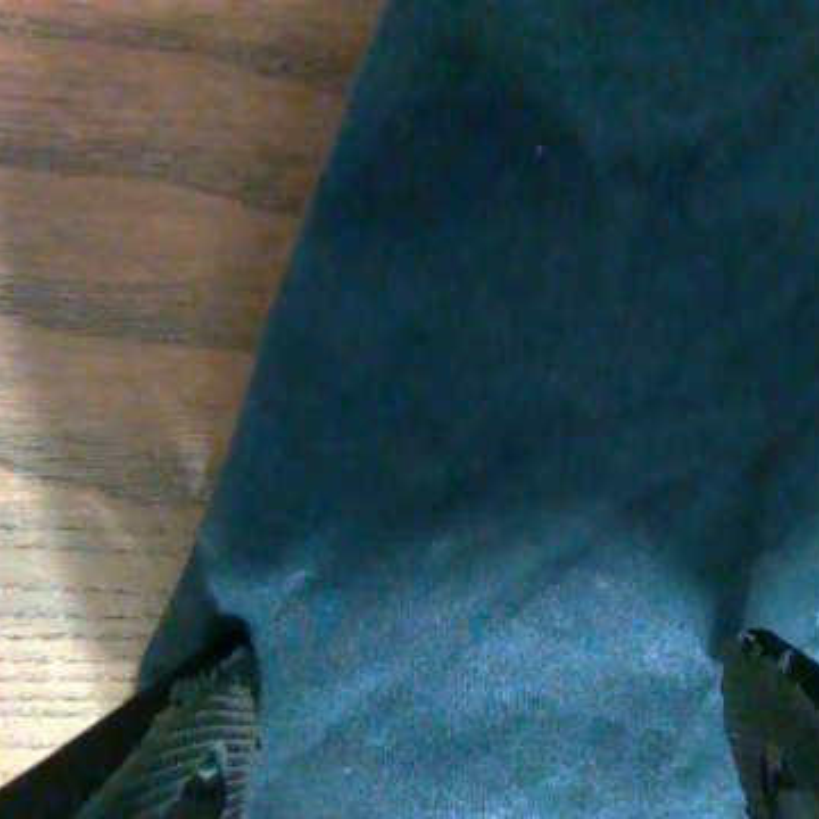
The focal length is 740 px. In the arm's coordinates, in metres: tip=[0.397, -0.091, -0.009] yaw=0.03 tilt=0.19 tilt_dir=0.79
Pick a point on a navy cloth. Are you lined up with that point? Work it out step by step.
Navy cloth: at (738, 353)
Where the gripper would land: (484, 665)
Error right in the image ≈ 0.030 m
Error up in the image ≈ 0.041 m
Image right, in the arm's axes = (cos(yaw), sin(yaw)) = (cos(0.03), sin(0.03)) = (1.000, 0.030)
Image up, in the arm's axes = (-sin(yaw), cos(yaw)) = (-0.030, 1.000)
Move = error right * image right + error up * image up = 0.030 * (1.000, 0.030) + 0.041 * (-0.030, 1.000) = (0.029, 0.042) m
Target = tip + move = (0.397, -0.091) + (0.029, 0.042) = (0.426, -0.049) m
Distance to move = sqrt(0.029^2 + 0.042^2) = 0.051 m
Lined up (within 0.02 m)? 0.051 >= 0.02, so no
